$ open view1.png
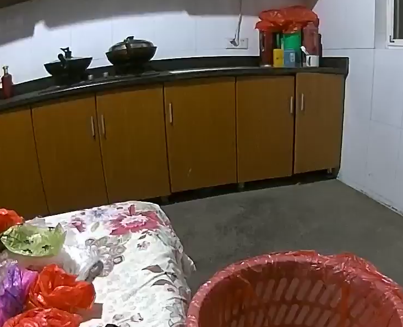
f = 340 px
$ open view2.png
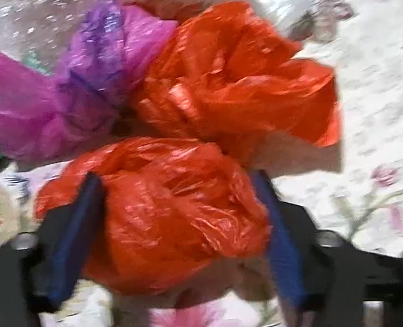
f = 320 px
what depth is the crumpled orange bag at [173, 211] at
0.3 ft from the camera.
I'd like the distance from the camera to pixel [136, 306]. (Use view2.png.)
I'd estimate 0.4 ft.
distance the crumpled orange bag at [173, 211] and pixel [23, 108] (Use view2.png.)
Around 0.3 ft, point to point.
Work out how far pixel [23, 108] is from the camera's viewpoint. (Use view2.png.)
0.5 ft or so.
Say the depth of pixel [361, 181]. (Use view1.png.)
Its depth is about 6.7 ft.
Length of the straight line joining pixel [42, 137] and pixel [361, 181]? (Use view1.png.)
Estimated: 6.4 ft.
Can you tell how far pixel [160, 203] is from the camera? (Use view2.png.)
The camera is 0.3 ft from pixel [160, 203].
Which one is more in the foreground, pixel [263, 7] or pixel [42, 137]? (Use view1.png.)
Pretty sure it's pixel [42, 137].
